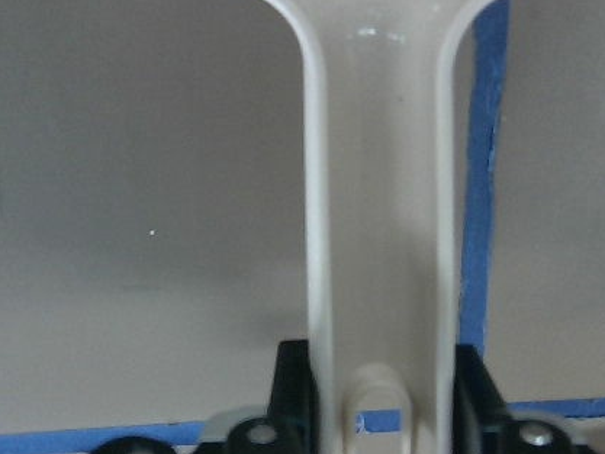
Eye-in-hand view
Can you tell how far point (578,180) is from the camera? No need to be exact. 0.21m
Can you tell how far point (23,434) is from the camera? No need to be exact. 0.22m
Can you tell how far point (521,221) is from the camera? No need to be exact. 0.21m
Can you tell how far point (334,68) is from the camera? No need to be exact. 0.15m
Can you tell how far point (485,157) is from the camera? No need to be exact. 0.21m
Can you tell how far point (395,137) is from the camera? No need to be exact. 0.15m
